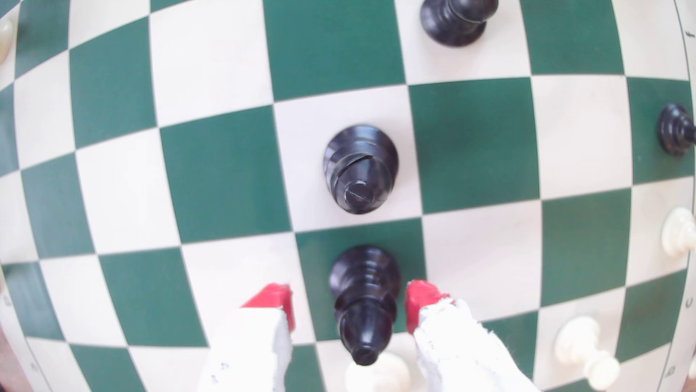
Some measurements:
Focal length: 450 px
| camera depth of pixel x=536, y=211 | 0.13 meters. |
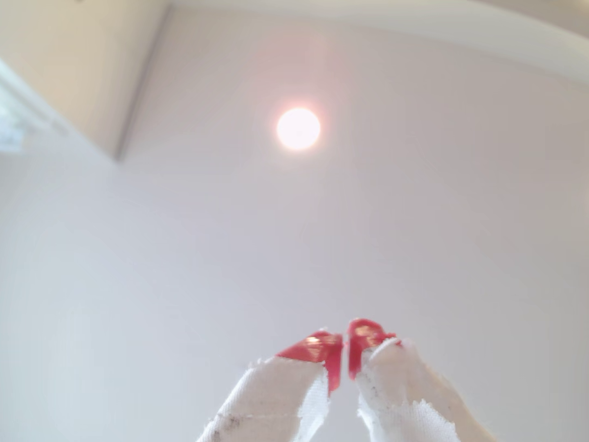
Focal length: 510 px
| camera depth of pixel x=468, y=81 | 0.85 meters. |
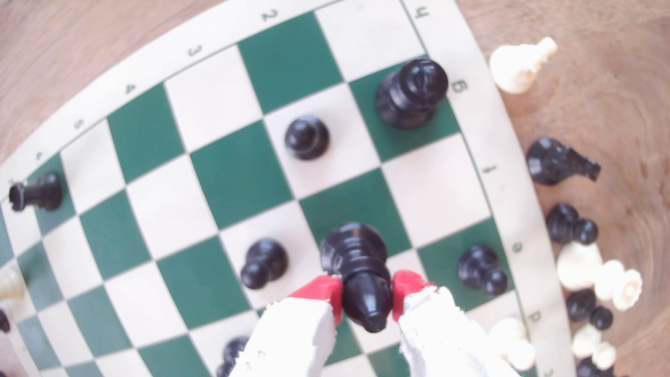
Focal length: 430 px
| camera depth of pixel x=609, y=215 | 0.18 meters. |
